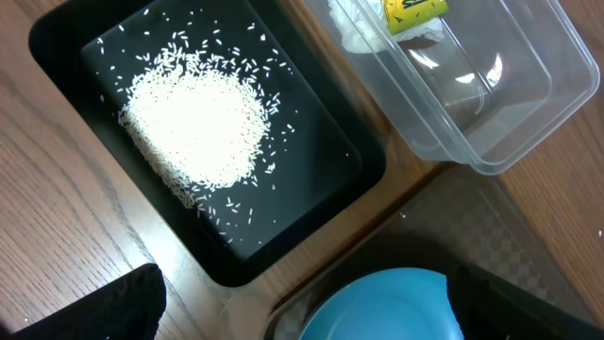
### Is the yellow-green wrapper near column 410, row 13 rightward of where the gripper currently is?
yes

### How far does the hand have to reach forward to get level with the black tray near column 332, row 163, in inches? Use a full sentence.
The approach depth from the fingertips to the black tray near column 332, row 163 is about 8.3 inches.

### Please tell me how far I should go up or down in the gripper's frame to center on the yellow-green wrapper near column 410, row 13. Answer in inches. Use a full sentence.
The TCP, moving up or down in the gripper frame to center on the yellow-green wrapper near column 410, row 13, needs to go 3.1 inches up.

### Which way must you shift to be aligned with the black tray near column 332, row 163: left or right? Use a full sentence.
To center on the black tray near column 332, row 163, the arm must translate right.

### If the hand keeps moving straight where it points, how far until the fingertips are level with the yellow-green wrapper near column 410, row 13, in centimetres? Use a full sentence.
The approach-axis offset between the TCP and the yellow-green wrapper near column 410, row 13 is 24.2 centimetres.

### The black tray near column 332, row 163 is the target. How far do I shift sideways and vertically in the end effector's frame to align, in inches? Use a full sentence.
The sideways and vertical offset from the gripper's axis to the black tray near column 332, row 163 is 1.1 inches right and 2.3 inches down.

